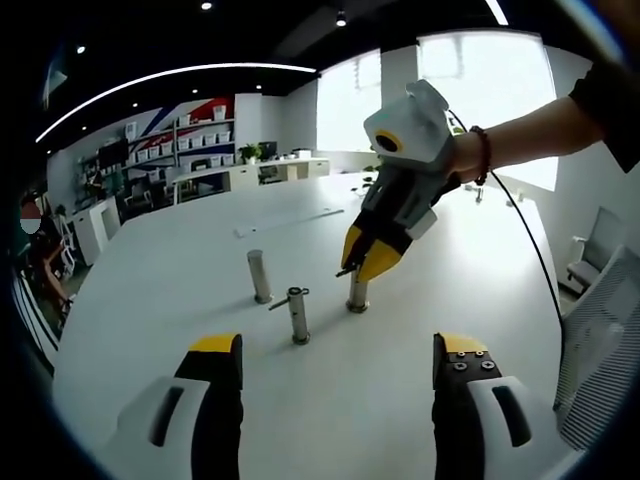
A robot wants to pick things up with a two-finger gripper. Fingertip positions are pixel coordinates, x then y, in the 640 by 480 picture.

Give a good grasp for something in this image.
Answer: [[262, 322], [323, 314]]

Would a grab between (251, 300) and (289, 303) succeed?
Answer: No

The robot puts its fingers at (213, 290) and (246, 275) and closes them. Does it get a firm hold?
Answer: No

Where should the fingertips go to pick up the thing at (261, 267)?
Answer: [[243, 279], [275, 272]]

